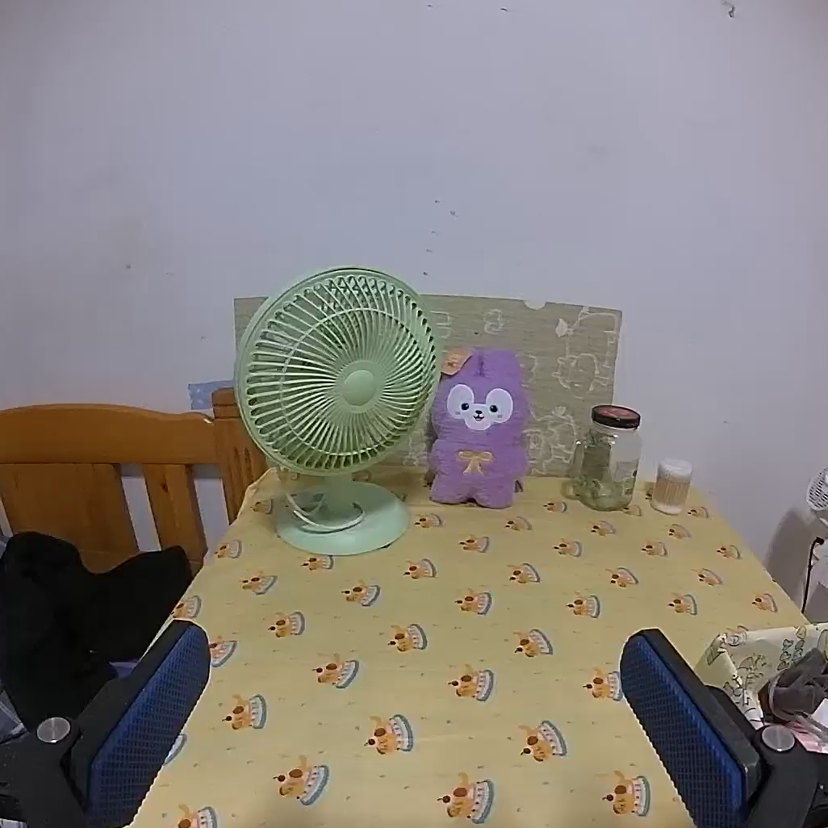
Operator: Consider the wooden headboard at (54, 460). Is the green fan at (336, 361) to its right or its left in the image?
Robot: right
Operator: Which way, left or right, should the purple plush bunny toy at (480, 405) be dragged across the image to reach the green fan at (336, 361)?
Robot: left
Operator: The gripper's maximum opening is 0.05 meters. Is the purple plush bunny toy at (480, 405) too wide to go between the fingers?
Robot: yes
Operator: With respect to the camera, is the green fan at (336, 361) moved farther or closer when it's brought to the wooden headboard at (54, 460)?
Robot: farther
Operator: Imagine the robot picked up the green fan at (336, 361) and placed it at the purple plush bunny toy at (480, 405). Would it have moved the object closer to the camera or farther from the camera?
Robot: farther
